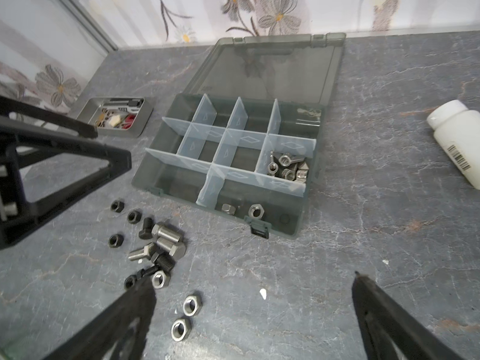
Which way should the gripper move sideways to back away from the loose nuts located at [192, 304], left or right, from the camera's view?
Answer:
right
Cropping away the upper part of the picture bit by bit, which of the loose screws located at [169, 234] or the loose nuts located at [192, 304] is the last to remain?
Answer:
the loose nuts
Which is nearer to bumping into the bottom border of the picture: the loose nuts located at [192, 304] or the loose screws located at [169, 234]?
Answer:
the loose nuts
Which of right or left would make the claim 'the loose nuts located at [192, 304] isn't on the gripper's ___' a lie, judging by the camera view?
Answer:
left
